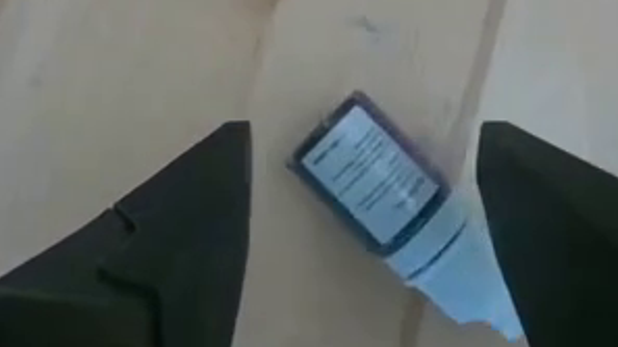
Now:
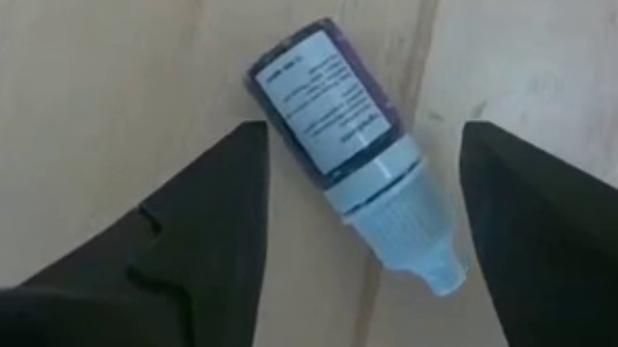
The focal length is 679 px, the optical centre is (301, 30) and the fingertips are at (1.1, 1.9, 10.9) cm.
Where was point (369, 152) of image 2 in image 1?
[422, 216]
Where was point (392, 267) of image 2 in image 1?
[458, 320]
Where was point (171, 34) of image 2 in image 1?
[229, 83]
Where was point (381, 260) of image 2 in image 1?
[449, 314]
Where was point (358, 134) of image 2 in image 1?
[409, 200]
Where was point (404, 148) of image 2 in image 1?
[453, 214]
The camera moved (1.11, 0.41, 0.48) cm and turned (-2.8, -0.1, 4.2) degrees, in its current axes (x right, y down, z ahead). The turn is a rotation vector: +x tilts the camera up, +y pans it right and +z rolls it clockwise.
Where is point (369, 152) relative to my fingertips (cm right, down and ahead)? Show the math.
Same point in image 1: (422, 216)
Lens distortion: small
Without the rotation = (422, 216) rotated by (2.8, 0.1, -4.2) degrees = (434, 172)
Parallax in x = 434 - 369 = 65 px
Pixels from centre = 434 - 301 = 133 px
Depth = (focal length * move right - pixels from centre * move ahead) / parallax = (679 * 1.11 - 133 * 0.48) / 65 = (753.69 - 63.84) / 65 = 689.85 / 65 = 10.6 cm
Right of the camera = (x - centre x) * depth / focal length = (369 - 301) * 10.6 / 679 = 1.1 cm
Down from the camera = (y - centre y) * depth / focal length = (152 - 30) * 10.6 / 679 = 1.9 cm
Offset = (right, down, depth) - fingertips = (1.1, 1.9, 10.6) - (1.1, 1.9, 10.9) = (0.0, 0.0, -0.3) cm
Between the fingers? yes
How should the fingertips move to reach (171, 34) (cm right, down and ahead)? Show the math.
Same point in image 1: (229, 83)
Lens distortion: small
Without the rotation = (229, 83) rotated by (2.8, 0.1, -4.2) degrees = (233, 55)
Parallax in x = 233 - 171 = 62 px
Pixels from centre = 233 - 301 = -68 px
Depth = (focal length * move right - pixels from centre * move ahead) / parallax = (679 * 1.11 - (-68) * 0.48) / 62 = (753.69 - (-32.64)) / 62 = 786.33 / 62 = 12.7 cm
Right of the camera = (x - centre x) * depth / focal length = (171 - 301) * 12.7 / 679 = -2.4 cm
Down from the camera = (y - centre y) * depth / focal length = (34 - 30) * 12.7 / 679 = 0.1 cm
Offset = (right, down, depth) - fingertips = (-2.4, 0.1, 12.7) - (1.1, 1.9, 10.9) = (-3.5, -1.8, 1.8) cm
Between the fingers? no
